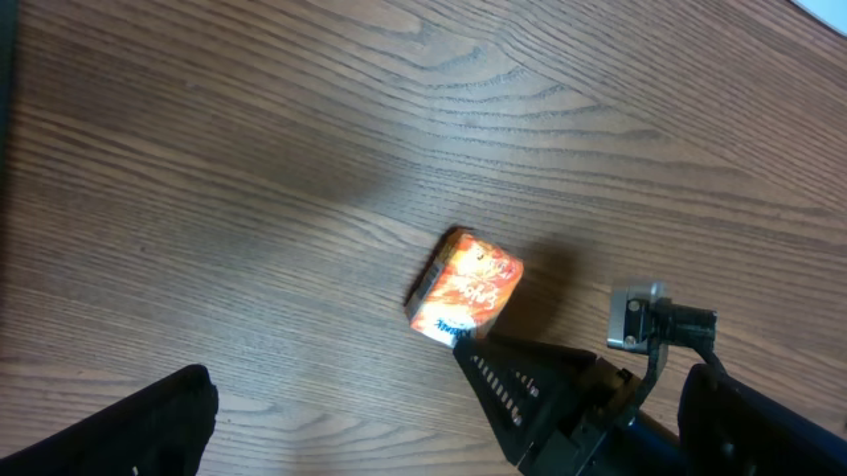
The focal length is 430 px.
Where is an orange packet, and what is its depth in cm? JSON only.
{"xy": [471, 277], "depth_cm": 28.4}
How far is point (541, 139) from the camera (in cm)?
29.1
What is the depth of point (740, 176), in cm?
32.8
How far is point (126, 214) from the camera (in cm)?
26.0
